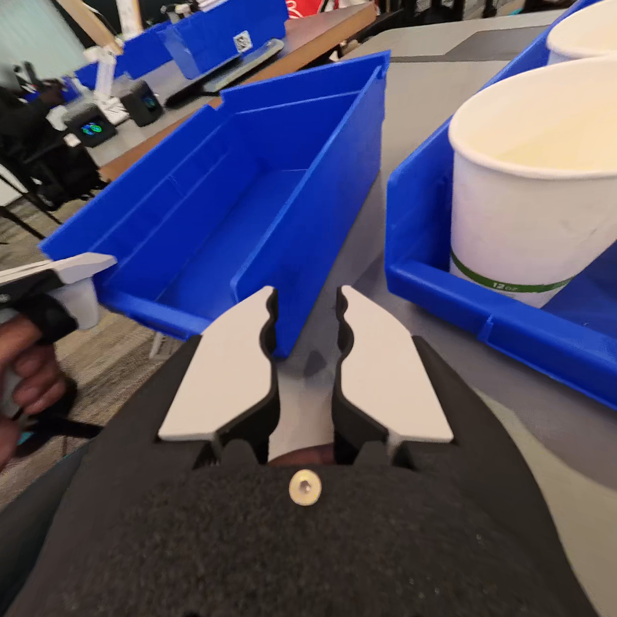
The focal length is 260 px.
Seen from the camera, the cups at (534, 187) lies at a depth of 9.7 centimeters.
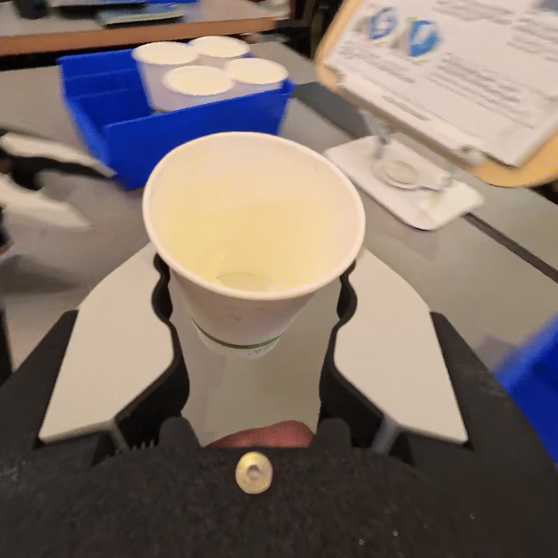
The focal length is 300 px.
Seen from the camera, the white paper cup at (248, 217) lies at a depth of 16.3 centimeters.
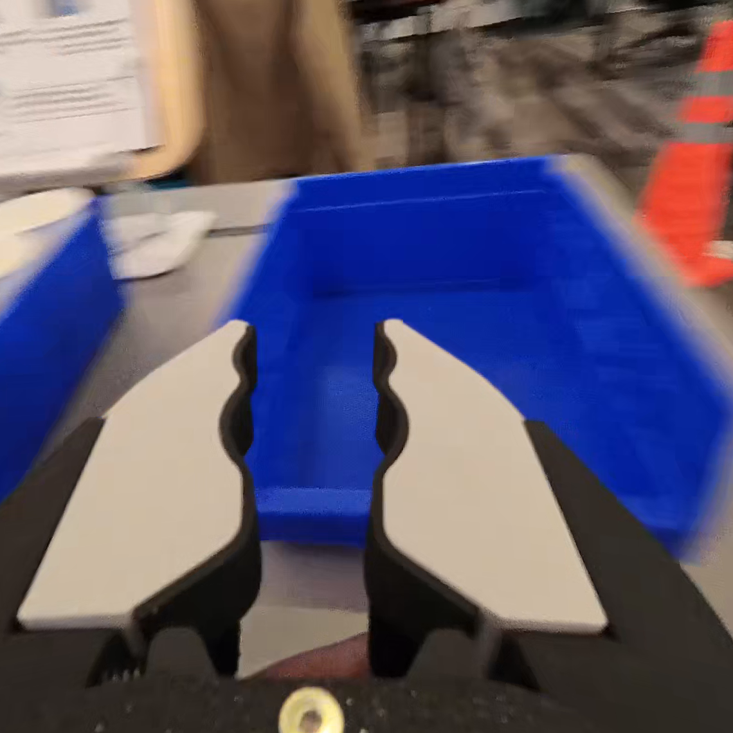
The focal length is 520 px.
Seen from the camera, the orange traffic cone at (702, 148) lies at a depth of 152.8 centimeters.
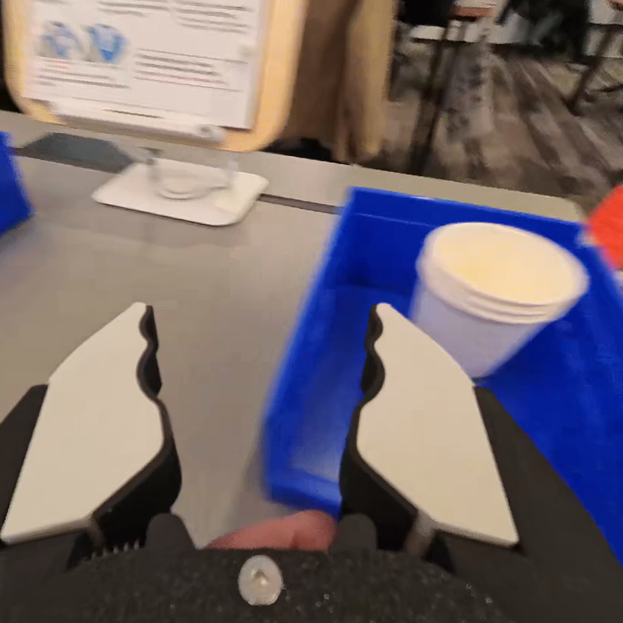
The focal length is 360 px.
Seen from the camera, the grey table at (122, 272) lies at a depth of 40.4 centimeters.
